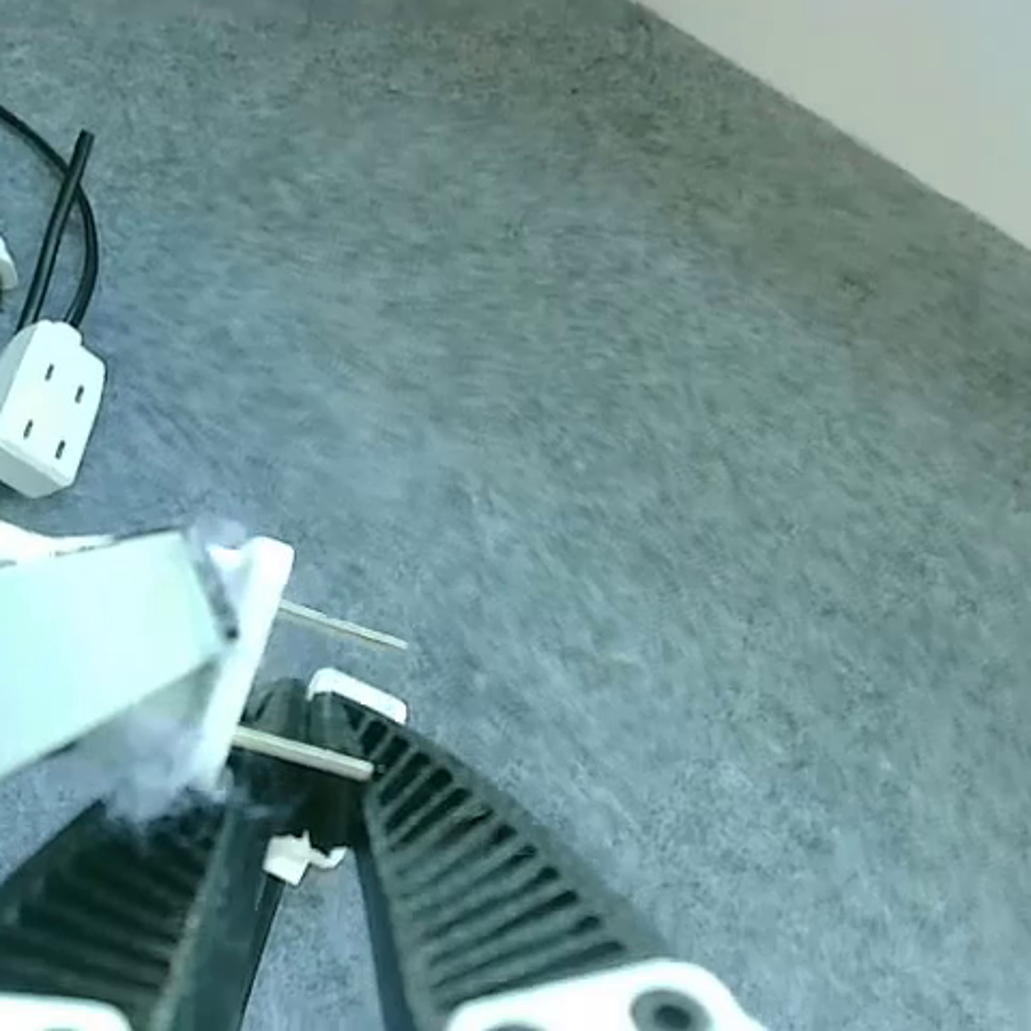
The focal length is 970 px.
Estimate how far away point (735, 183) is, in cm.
40.1
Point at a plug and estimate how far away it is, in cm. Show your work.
Position in the image: (28, 430)
Endpoints: (8, 484), (72, 329)
Apparent span = √((72 − 8)² + (484 − 329)²) = 168 px
True span ≈ 5.4 cm
Depth = focal length × true span ÷ apparent span = 970 × 5.4 ÷ 168 = 31.2 cm
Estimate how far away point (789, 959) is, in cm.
27.8
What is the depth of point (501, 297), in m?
0.36
